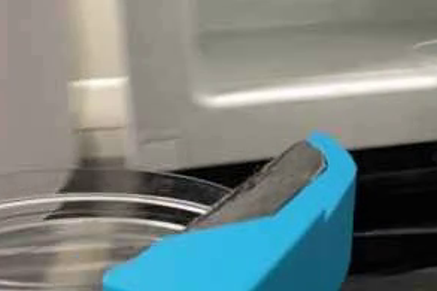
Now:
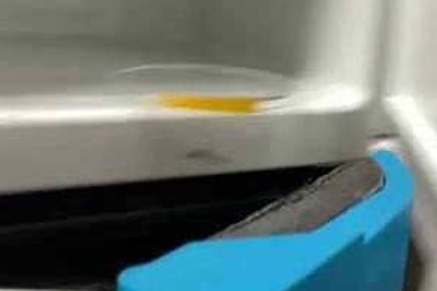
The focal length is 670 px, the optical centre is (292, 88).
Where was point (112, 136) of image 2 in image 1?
[420, 101]
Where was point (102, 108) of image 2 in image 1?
[409, 77]
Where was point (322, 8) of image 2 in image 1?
out of view
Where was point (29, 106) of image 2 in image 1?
[351, 79]
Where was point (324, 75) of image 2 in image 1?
out of view
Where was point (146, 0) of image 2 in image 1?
out of view
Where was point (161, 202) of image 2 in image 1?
out of view
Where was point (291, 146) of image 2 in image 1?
out of view
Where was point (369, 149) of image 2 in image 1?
out of view
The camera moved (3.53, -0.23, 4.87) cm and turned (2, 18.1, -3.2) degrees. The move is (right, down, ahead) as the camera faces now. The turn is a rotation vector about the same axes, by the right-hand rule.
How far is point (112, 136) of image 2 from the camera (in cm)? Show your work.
Match in image 1: (420, 101)
Lens distortion: small
Corrected for the turn = (420, 101) rotated by (-2, -18.1, 3.2) degrees = (205, 126)
Disparity in x = 205 - 112 = 93 px
Pixels from centre = 205 - 292 = -87 px
Depth = (focal length * move right - pixels from centre * move ahead) / disparity = (670 * 3.53 - (-87) * 4.87) / 93 = (2365.1 - (-423.69)) / 93 = 2788.79 / 93 = 30.0 cm
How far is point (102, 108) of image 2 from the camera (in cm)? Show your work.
Match in image 1: (409, 77)
Lens distortion: small
Corrected for the turn = (409, 77) rotated by (-2, -18.1, 3.2) degrees = (195, 101)
Disparity in x = 195 - 102 = 93 px
Pixels from centre = 195 - 292 = -97 px
Depth = (focal length * move right - pixels from centre * move ahead) / disparity = (670 * 3.53 - (-97) * 4.87) / 93 = (2365.1 - (-472.39)) / 93 = 2837.49 / 93 = 30.5 cm
